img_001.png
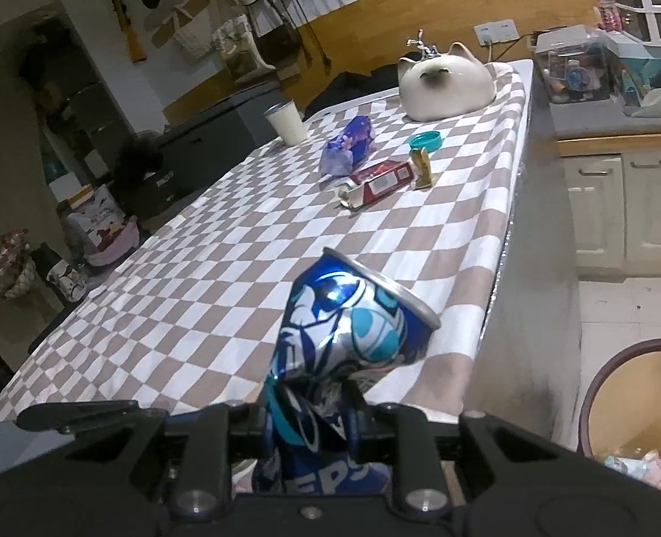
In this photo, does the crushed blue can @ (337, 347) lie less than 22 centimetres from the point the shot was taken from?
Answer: Yep
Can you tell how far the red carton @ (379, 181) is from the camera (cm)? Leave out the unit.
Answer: 45.9
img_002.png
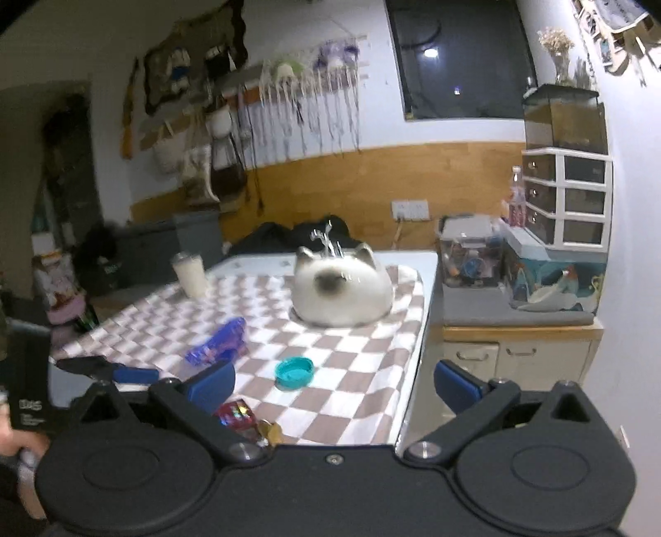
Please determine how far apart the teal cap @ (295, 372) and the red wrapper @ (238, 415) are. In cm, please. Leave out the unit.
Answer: 11.2
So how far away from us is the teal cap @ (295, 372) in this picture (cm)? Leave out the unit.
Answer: 39.1
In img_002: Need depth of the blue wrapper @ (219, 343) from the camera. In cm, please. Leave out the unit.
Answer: 38.5
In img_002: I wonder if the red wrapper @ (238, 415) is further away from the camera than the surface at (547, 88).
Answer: Nope
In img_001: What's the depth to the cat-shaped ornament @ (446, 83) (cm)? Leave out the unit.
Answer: 59.8
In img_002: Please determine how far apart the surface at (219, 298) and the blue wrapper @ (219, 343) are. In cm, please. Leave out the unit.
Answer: 32.3
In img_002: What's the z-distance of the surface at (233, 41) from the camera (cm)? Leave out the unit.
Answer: 129.8
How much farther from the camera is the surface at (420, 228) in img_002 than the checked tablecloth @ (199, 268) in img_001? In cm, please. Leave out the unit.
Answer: 86.3
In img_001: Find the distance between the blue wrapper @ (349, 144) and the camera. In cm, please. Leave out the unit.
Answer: 56.5
